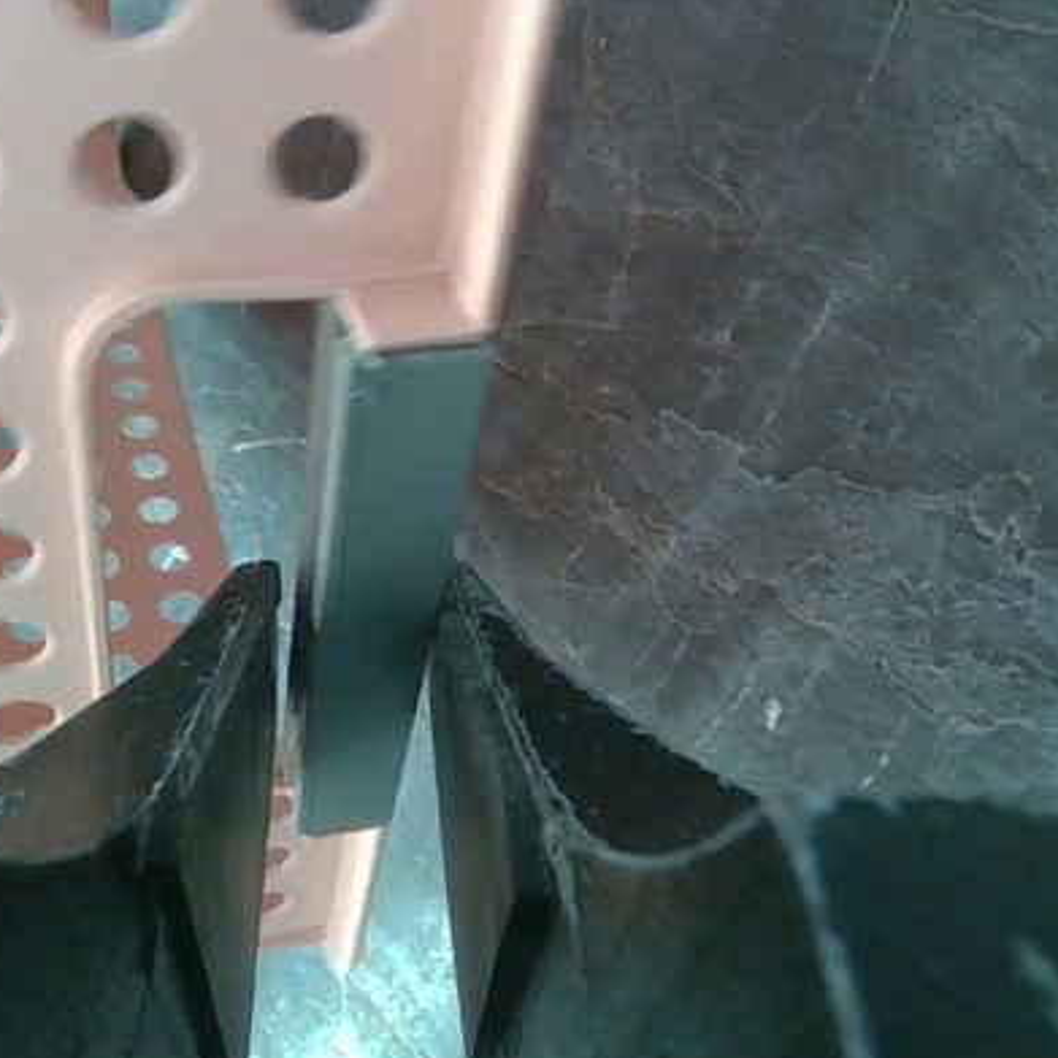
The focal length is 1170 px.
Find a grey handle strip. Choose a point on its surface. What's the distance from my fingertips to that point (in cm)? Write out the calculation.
Where the fingertips would meet: at (352, 585), depth ≈ 15.0 cm
Grey handle strip: at (393, 531), depth ≈ 12.5 cm
Forward = object depth − fingertip depth = 12.5 − 15.0 = -2.5 cm
Right of the fingertips ≈ 0.5 cm
Down from the fingertips ≈ -0.8 cm
Distance = √(forward² + right² + down²) = √((-2.5)² + 0.5² + (-0.8)²) = 2.7 cm
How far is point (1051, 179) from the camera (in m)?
0.182
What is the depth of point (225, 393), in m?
0.334
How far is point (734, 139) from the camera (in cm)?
22.3
